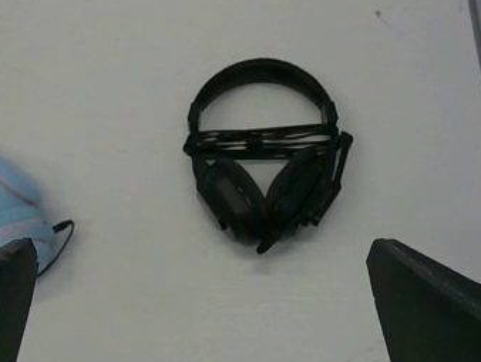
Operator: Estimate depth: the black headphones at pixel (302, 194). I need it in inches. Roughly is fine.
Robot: 20 in
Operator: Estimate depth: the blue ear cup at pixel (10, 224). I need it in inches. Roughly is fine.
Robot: 21 in
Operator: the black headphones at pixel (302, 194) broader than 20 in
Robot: No
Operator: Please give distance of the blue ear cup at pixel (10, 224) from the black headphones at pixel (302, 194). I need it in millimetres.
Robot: 279 mm
